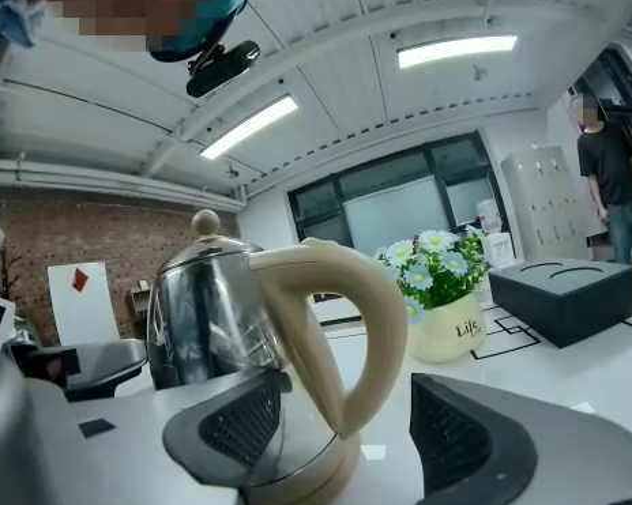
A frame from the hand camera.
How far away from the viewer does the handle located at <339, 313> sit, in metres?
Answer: Roughly 3.487 m.
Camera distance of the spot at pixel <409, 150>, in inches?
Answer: About 126.6 in from the camera.
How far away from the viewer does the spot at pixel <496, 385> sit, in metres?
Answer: Looks like 0.138 m.
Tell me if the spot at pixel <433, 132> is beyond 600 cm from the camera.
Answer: no
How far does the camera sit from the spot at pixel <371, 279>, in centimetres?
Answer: 10.5 cm.
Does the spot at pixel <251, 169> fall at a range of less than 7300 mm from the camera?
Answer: yes
